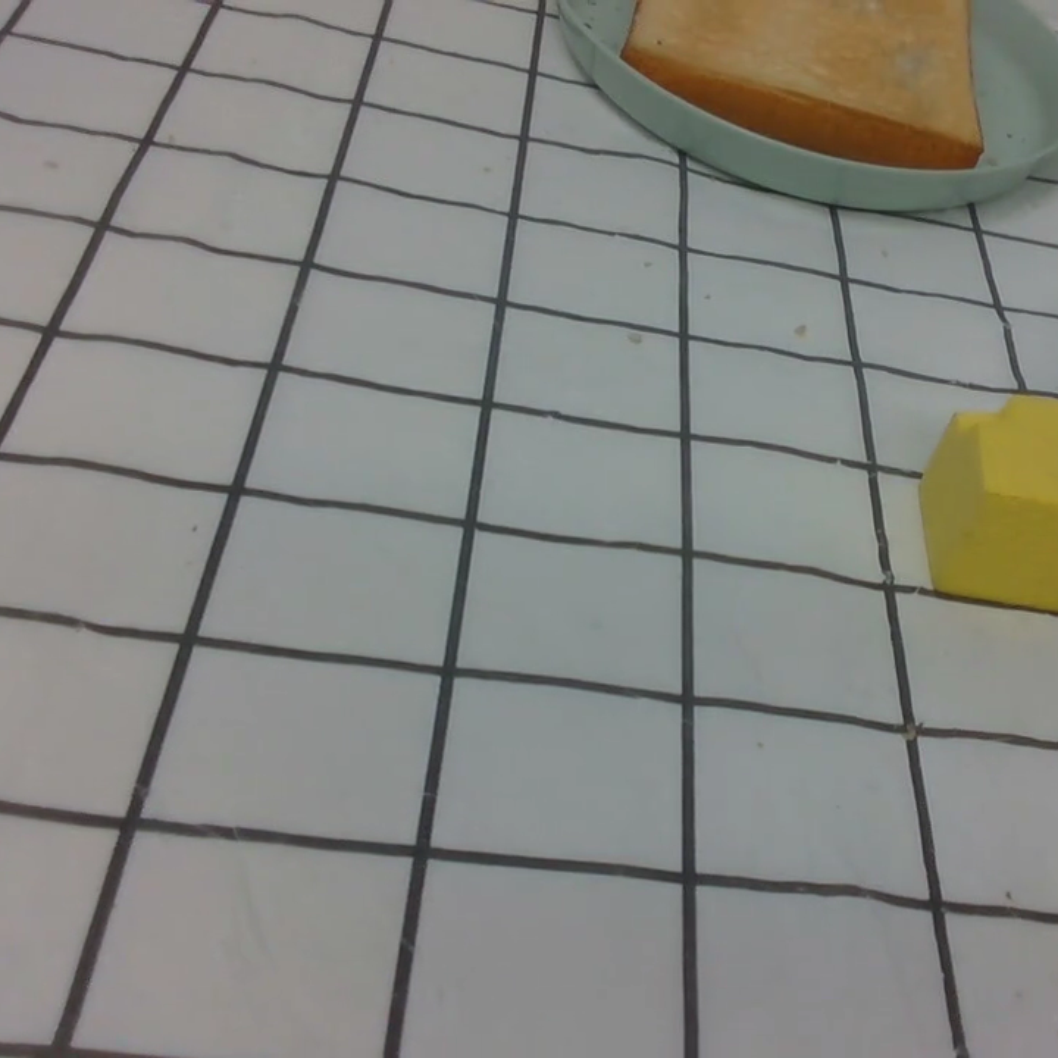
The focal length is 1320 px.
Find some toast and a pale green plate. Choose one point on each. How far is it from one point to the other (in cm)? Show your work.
Toast: pixel (839, 75), depth ≈ 45.1 cm
Pale green plate: pixel (1029, 93), depth ≈ 50.9 cm
Difference in the image plane ≈ 8.0 cm
Depth difference = 50.9 − 45.1 = 5.8 cm
Straight-line distance = √(difference in the image plane² + depth difference²) = √(8.0² + 5.8²) = 9.9 cm
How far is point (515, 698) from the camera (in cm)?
26.8
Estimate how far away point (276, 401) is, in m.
0.312
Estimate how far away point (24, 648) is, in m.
0.248
